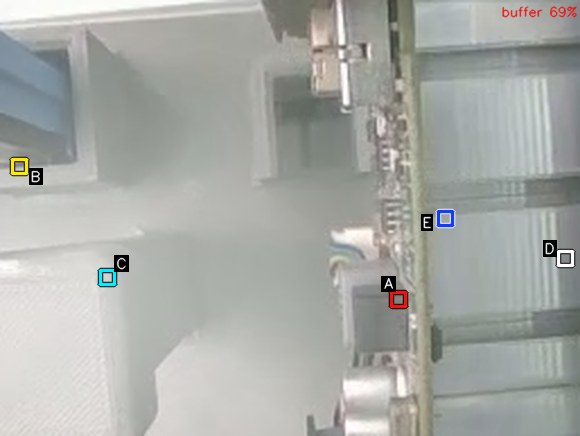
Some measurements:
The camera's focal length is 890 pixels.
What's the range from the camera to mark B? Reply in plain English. I'd say 224 millimeters.
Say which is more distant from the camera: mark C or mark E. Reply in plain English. Probably mark E.
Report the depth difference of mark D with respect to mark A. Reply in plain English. Around 142 millimeters deeper.
